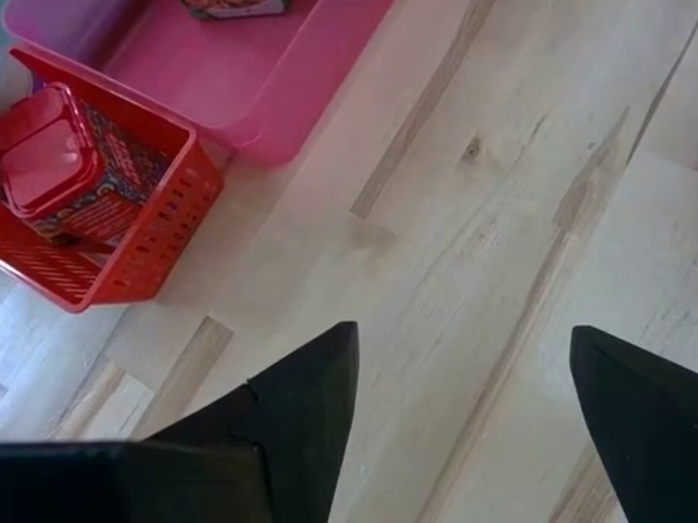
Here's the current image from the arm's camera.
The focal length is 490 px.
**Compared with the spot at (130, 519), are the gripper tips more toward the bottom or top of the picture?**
Top

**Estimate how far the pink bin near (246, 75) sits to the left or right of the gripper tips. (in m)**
Left by 0.131 m

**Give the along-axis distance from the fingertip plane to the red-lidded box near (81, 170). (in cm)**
13.1 cm

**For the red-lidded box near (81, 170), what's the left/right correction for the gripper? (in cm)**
Left by 17.2 cm

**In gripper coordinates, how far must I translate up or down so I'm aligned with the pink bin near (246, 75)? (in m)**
Up by 0.062 m

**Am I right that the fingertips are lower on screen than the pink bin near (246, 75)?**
Yep

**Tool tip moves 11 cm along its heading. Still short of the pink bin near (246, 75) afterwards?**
Yep

